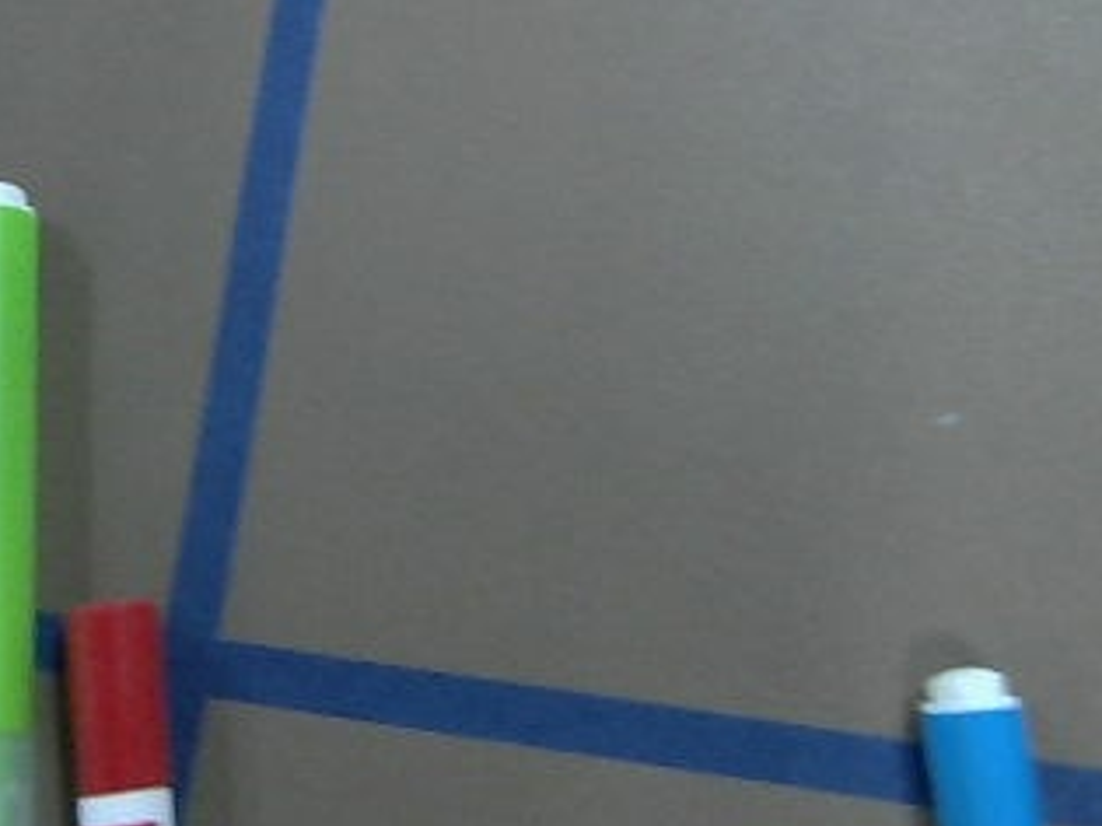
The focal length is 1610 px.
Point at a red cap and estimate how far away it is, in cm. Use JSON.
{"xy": [113, 645], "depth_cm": 27.1}
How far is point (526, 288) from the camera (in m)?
0.296
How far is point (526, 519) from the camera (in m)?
0.284
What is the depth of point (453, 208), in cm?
30.2
